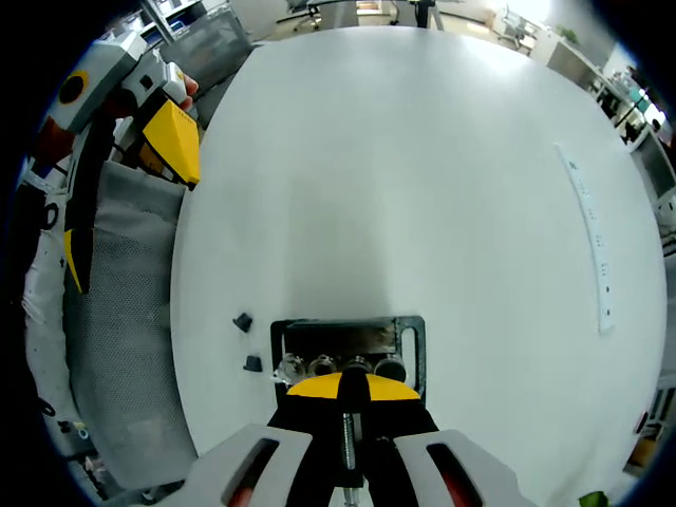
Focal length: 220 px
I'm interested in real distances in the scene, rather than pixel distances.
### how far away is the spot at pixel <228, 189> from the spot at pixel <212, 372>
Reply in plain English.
8.5 in

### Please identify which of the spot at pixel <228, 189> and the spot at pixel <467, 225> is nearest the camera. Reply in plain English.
The spot at pixel <467, 225>.

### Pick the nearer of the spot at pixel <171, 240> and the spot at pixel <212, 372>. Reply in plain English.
Looks like the spot at pixel <212, 372>.

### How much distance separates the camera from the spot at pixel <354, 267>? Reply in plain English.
Roughly 8.0 in from the viewpoint.

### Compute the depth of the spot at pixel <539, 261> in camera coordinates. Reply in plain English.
It's about 7.2 in away.

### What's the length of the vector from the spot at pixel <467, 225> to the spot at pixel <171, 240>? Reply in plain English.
14.8 in

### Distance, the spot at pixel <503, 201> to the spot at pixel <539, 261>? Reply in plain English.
3.1 in

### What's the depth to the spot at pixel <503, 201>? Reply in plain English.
Somewhere near 7.8 in.

